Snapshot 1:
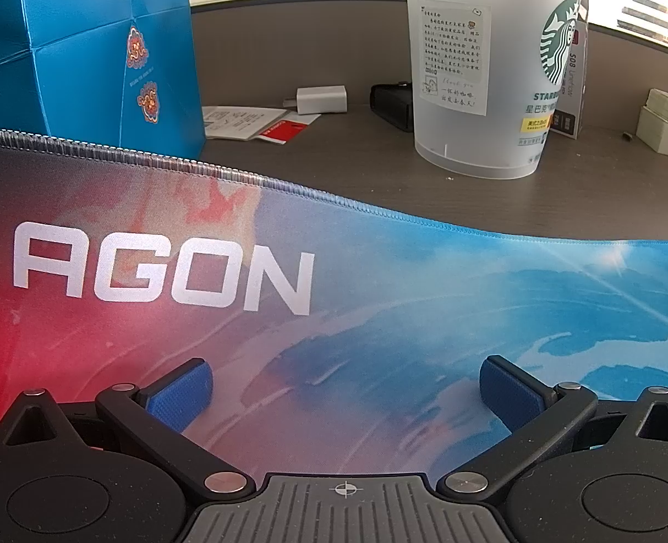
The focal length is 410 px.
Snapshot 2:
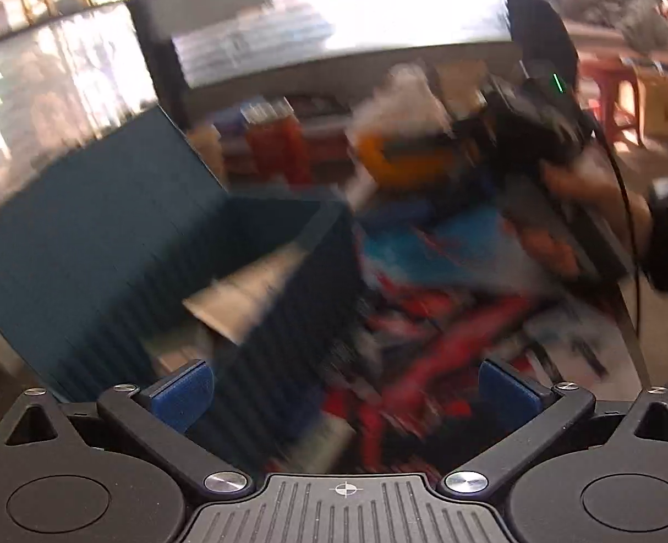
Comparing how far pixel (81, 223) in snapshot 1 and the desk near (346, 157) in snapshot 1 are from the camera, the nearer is pixel (81, 223) in snapshot 1.
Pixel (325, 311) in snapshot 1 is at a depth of 7.1 in.
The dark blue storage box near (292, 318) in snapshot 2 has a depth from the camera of 9.3 in.
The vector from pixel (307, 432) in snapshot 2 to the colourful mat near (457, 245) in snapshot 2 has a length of 8.4 in.
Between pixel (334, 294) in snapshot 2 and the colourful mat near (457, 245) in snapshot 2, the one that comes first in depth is pixel (334, 294) in snapshot 2.
